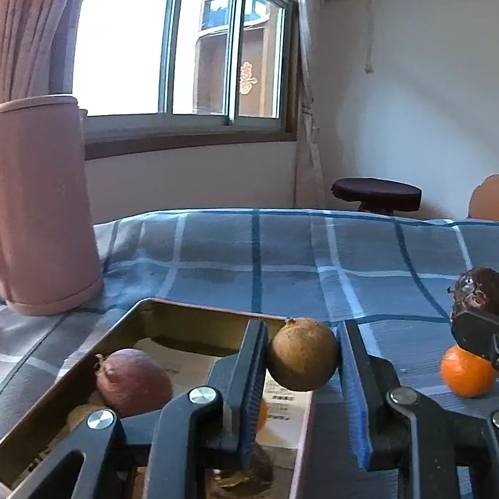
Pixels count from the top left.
I'd like to know the width of the round tan-brown fruit @ column 302, row 354. Answer in centimetres. Number only. -> 2.2
The round tan-brown fruit @ column 302, row 354 and the pink kettle @ column 40, row 253: which is further from the camera? -> pink kettle
